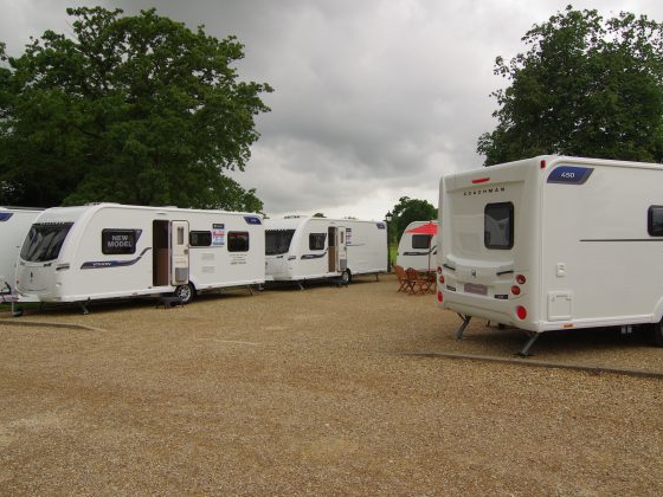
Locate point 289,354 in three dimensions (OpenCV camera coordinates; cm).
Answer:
(-59, 149, 809)

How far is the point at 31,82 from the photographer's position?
22534mm

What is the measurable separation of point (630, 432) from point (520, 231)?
305cm

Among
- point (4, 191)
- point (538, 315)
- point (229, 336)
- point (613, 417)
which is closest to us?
point (613, 417)

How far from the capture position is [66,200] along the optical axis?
2148cm

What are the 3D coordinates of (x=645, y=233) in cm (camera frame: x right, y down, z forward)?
(429, -20, 758)

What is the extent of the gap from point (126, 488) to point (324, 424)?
5.73ft

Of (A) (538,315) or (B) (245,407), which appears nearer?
(B) (245,407)

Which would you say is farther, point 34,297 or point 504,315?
point 34,297

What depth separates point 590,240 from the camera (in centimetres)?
726

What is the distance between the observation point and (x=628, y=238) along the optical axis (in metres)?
7.48

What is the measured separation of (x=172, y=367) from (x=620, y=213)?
623 cm

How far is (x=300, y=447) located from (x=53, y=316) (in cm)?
1022

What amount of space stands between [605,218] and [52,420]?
6.75m

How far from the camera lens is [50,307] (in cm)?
1480

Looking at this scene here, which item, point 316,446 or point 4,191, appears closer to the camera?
point 316,446

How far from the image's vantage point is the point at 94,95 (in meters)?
23.0

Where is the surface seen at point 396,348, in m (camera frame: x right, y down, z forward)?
(0.96, 1.48, 8.42)

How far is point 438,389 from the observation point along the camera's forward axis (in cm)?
602

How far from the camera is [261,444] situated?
14.9ft

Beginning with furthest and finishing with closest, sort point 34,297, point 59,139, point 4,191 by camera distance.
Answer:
point 4,191 → point 59,139 → point 34,297

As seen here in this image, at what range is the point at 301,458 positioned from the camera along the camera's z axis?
13.9ft

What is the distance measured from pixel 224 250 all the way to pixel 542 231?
10.5 metres
